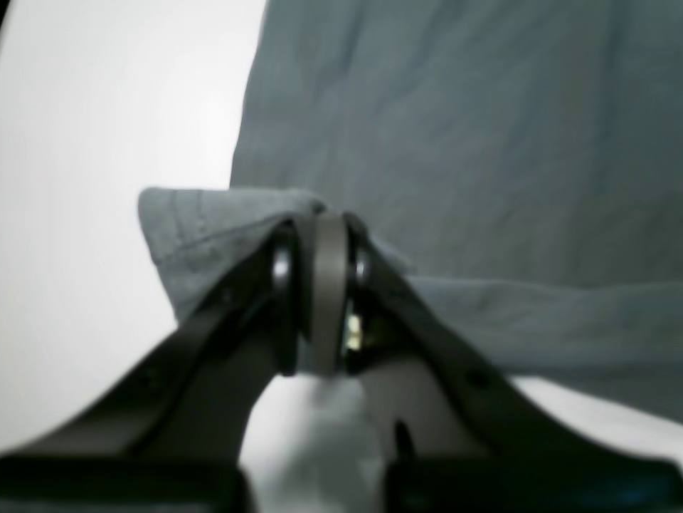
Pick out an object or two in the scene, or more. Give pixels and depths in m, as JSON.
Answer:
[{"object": "T-shirt", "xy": [493, 142], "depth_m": 0.214}, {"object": "bare tabletop", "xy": [67, 177], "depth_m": 0.246}]

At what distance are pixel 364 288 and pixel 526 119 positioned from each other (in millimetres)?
173

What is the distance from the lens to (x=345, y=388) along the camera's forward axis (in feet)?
0.64

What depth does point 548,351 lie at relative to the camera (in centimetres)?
16.7

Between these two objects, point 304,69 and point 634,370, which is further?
point 304,69

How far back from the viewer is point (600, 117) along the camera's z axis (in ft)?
0.69

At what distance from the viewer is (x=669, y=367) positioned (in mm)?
164

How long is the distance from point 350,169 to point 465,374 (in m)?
0.17

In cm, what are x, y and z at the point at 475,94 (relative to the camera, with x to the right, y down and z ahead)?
(7.4, -9.0, 22.1)

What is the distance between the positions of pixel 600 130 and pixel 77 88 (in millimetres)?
326

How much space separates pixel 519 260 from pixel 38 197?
0.30 m

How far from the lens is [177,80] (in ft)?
0.81

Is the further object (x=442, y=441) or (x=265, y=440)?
(x=265, y=440)

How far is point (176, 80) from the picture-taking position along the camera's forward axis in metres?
0.25

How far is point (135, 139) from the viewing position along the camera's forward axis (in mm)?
244

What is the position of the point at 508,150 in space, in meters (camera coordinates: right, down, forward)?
(0.088, -0.056, 0.212)

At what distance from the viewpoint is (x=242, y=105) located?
239mm

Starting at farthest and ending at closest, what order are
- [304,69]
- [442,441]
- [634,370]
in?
1. [304,69]
2. [634,370]
3. [442,441]
